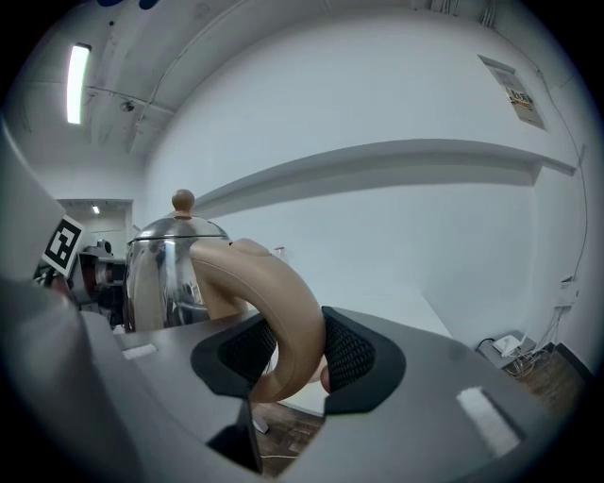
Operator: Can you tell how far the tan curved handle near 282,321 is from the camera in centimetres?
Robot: Around 8.1 cm.
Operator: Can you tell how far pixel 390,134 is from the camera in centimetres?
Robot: Around 45.9 cm.
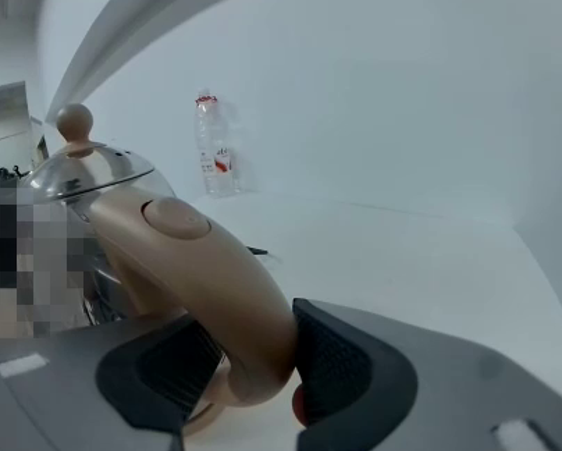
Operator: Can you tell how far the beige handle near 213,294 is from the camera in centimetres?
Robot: Around 7.2 cm.
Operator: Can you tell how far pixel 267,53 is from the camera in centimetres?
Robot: Around 40.8 cm.
